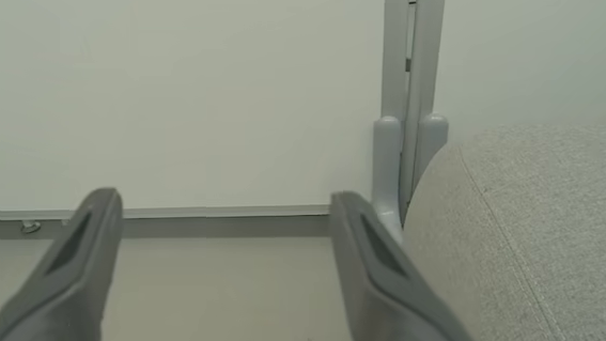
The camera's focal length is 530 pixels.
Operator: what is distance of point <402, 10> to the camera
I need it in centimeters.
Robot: 76.0 cm.
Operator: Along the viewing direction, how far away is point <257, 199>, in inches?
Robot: 35.5 in.
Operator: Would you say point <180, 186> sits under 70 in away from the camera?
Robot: Yes.
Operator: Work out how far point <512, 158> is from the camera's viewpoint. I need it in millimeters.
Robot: 490 mm.
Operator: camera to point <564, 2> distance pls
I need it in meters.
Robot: 0.759 m.
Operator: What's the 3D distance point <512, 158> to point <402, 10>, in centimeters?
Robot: 34.6 cm.
